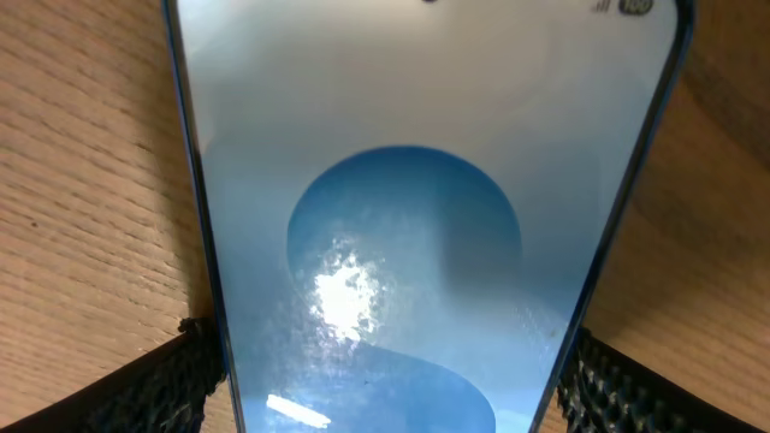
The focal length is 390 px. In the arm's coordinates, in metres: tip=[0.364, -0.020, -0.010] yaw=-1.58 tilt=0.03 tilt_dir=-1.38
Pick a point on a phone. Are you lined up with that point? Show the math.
Phone: at (418, 131)
Going straight down, the gripper lands at: (384, 355)
Offset right in the image ≈ 0.005 m
Offset up in the image ≈ 0.055 m
Image right, in the arm's axes = (cos(yaw), sin(yaw)) = (cos(-1.58), sin(-1.58)) = (-0.009, -1.000)
Image up, in the arm's axes = (-sin(yaw), cos(yaw)) = (1.000, -0.009)
Move = offset right · image right + offset up · image up = 0.005 · (-0.009, -1.000) + 0.055 · (1.000, -0.009) = (0.055, -0.005) m
Target = tip + move = (0.364, -0.020) + (0.055, -0.005) = (0.419, -0.025) m
Length of the move = √(0.055² + (-0.005)²) = 0.055 m
Lined up (within 0.02 m)? 0.055 ≥ 0.02, so no
